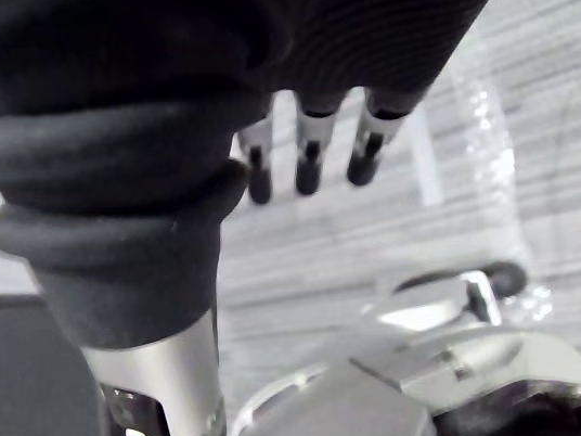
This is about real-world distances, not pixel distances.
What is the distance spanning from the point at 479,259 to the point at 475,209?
0.270 ft

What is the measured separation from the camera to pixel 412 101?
4.01 inches

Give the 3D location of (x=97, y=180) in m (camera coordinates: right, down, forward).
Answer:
(-0.027, -0.005, 0.047)

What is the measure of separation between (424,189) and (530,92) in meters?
0.212

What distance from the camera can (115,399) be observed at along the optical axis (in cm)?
6.7

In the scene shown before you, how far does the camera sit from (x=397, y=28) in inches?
2.63

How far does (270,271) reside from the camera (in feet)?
2.309

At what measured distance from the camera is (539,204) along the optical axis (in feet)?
1.686

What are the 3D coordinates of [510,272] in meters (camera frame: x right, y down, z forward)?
(0.343, 0.086, 0.518)

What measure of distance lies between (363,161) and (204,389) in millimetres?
121

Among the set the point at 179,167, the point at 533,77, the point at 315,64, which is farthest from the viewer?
the point at 533,77

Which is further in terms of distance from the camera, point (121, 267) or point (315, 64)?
point (315, 64)

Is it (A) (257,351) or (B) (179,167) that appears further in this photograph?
(A) (257,351)

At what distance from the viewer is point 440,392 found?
0.153 meters

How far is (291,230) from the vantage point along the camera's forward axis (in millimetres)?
696

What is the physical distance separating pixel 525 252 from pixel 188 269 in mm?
594

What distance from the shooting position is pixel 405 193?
1.989 ft

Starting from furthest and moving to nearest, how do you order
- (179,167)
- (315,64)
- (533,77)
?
(533,77), (315,64), (179,167)

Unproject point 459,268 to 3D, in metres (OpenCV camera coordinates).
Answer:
(0.280, 0.084, 0.550)

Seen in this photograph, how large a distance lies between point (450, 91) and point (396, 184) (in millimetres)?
181

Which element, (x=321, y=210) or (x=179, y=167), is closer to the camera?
(x=179, y=167)

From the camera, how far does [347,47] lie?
0.071 metres

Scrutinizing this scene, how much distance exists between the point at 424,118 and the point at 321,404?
0.591 metres
